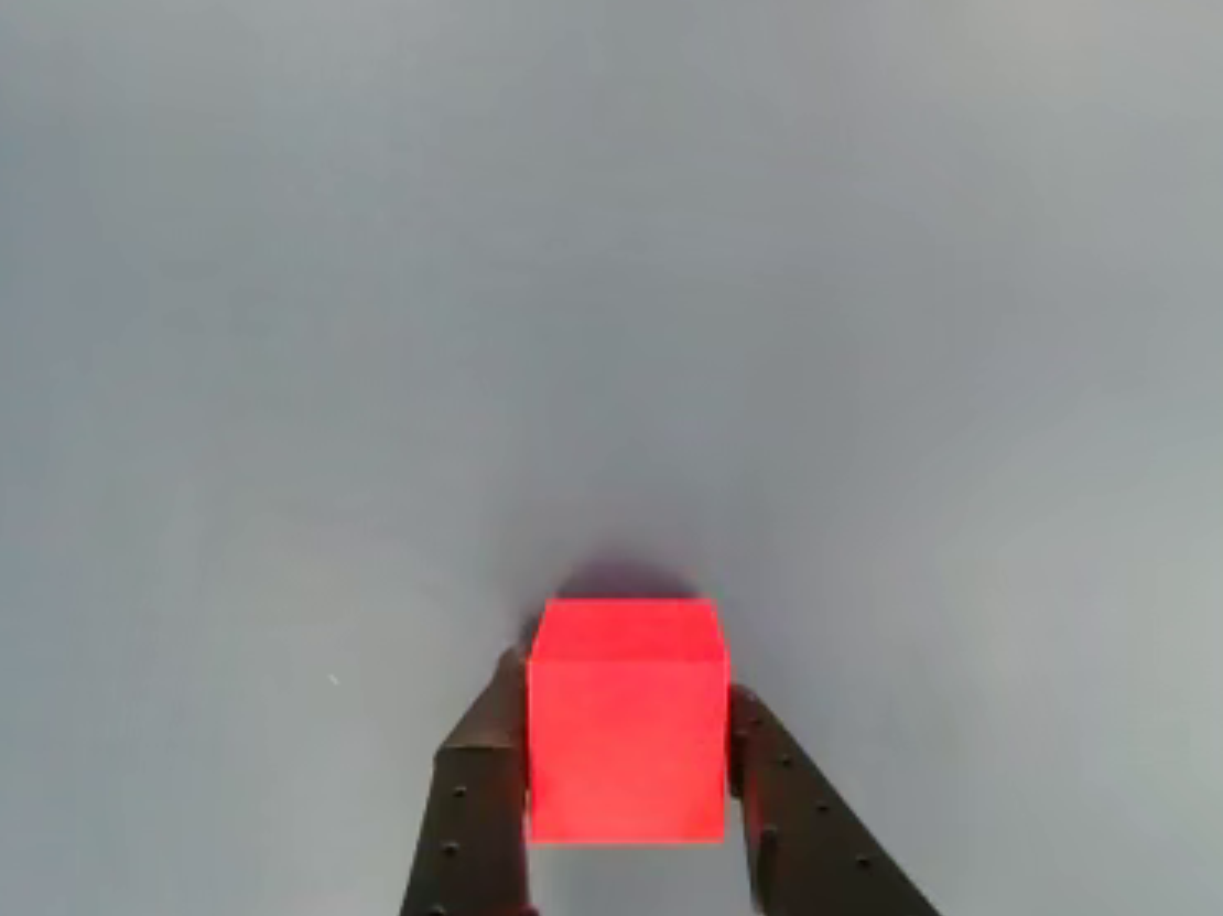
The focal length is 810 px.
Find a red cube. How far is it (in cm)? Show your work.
Location: (629, 672)
Edge pixels: (530, 720), (725, 720)
Size in pixels = 725 - 530 = 195 px
True size ~ 2.9 cm
Distance from the camera = focal length * true size / size in pixels = 810 * 2.9 / 195 = 12.0 cm
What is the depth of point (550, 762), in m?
0.122
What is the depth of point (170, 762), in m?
0.153
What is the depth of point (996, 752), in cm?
15.7
